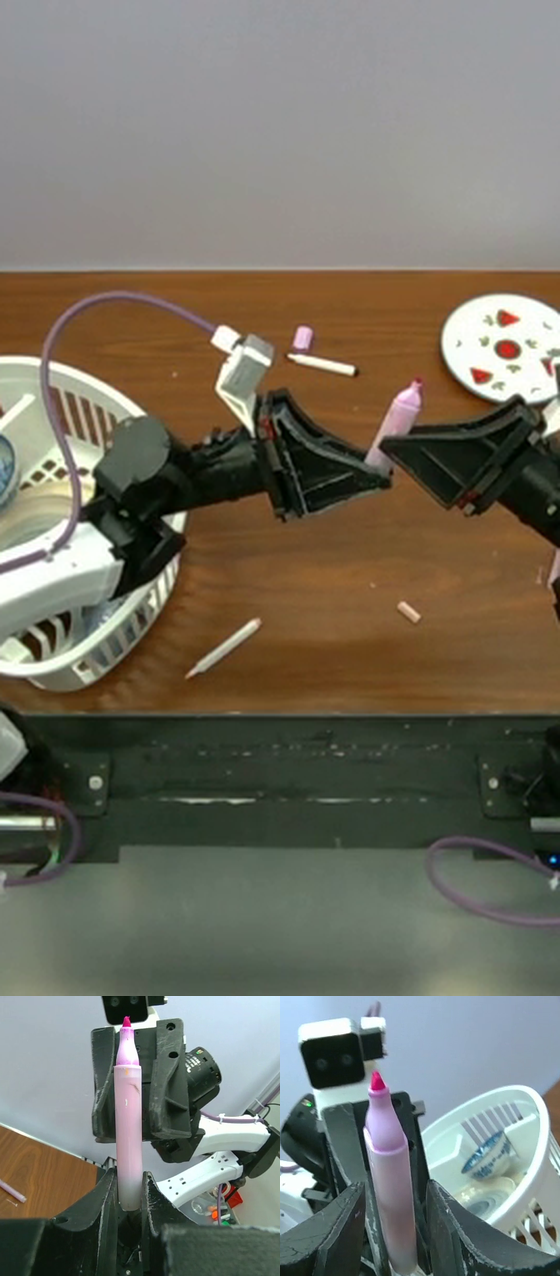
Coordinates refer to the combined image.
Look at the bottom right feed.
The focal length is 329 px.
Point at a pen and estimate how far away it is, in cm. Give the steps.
Position in the image: (393, 1160)
Edges: (372, 1176), (410, 1169)
Size in pixels = sqrt((410 - 372)^2 + (1176 - 1169)^2) = 39 px
Real size: about 1.5 cm
Depth = focal length * real size / size in pixels = 329 * 1.5 / 39 = 12.7 cm
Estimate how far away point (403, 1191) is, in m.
0.132
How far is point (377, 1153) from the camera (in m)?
0.119
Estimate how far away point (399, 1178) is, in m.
0.127
